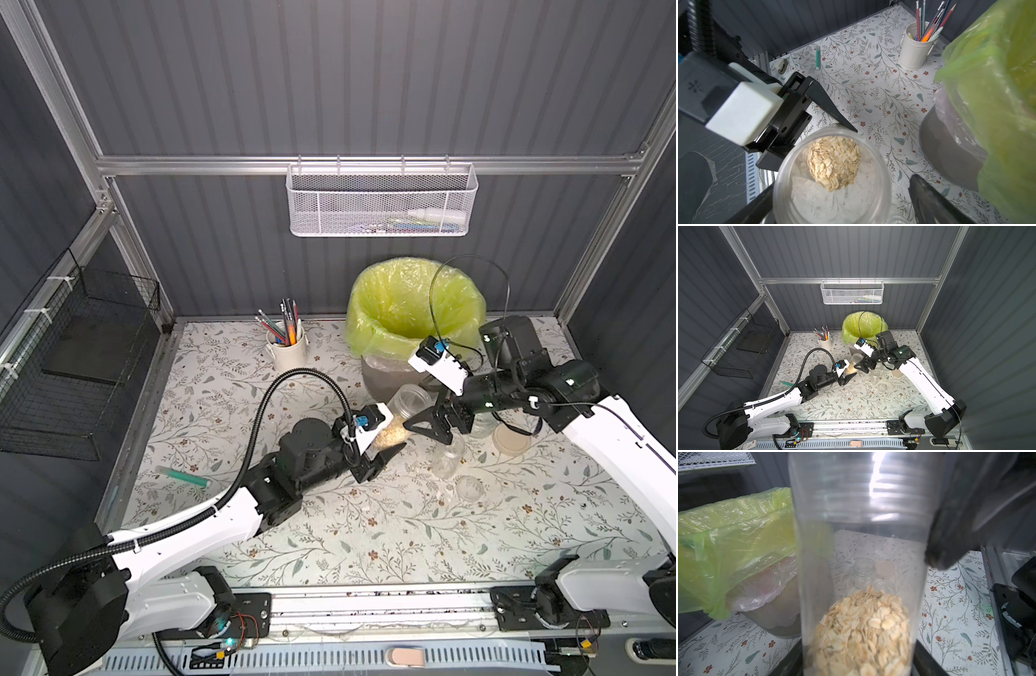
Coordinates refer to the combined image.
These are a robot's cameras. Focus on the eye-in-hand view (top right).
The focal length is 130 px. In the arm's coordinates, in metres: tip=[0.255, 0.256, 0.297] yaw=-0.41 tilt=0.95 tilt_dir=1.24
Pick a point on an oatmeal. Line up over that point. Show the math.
Oatmeal: at (835, 161)
Going straight down, the gripper lands at: (855, 181)
Offset right in the image ≈ -0.020 m
Offset up in the image ≈ 0.016 m
Image right, in the arm's axes = (cos(yaw), sin(yaw)) = (cos(-0.41), sin(-0.41)) = (0.917, -0.399)
Image up, in the arm's axes = (-sin(yaw), cos(yaw)) = (0.399, 0.917)
Move = offset right × image right + offset up × image up = -0.020 × (0.917, -0.399) + 0.016 × (0.399, 0.917) = (-0.012, 0.023) m
Target = tip + move = (0.255, 0.256) + (-0.012, 0.023) = (0.243, 0.279) m
Distance to move = √((-0.012)² + 0.023²) = 0.026 m
Lined up before the move (within 0.02 m)? 0.026 ≥ 0.02, so no
